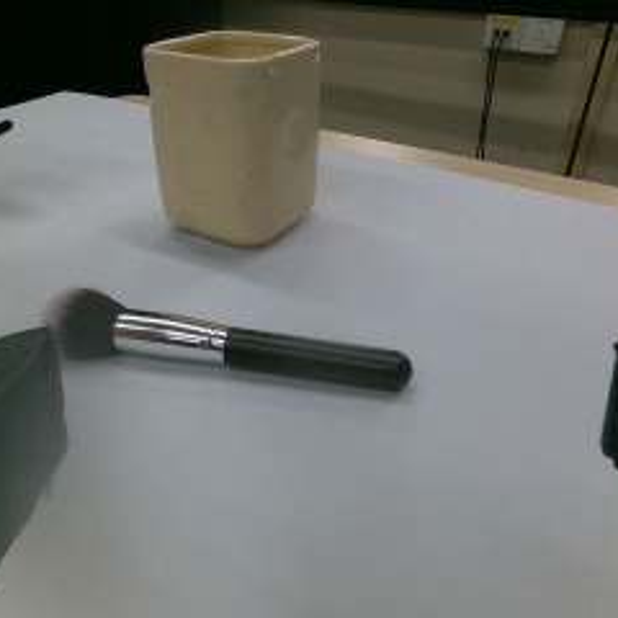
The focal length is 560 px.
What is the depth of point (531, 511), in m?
0.19
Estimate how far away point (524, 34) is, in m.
1.28
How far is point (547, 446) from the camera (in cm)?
21.4
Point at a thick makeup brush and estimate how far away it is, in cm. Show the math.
Location: (99, 328)
Edges: (46, 320), (405, 357)
Apparent size = √((405 − 46)² + (357 − 320)²) = 361 px
Physical size ≈ 16.4 cm
Depth = focal length × physical size / apparent size = 560 × 16.4 / 361 = 25.4 cm
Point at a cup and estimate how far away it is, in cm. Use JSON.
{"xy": [233, 78], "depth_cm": 28.2}
